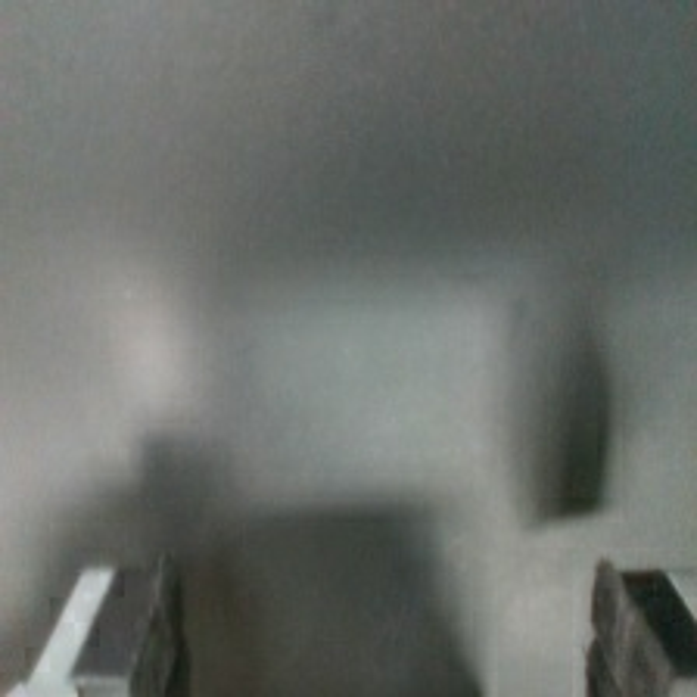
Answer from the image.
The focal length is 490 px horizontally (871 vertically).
Relative to the camera, point (462, 524) sits at a depth of four inches.
From the lens, point (409, 135) is about three inches away.
The 3D distance between point (409, 135) and point (670, 250) comes to two inches.
From where the picture was taken, point (670, 250) is about three inches away.
The z-distance from the camera to point (20, 104) is three inches.
Taking depth into account, point (20, 104) and point (157, 234) are one inch apart.
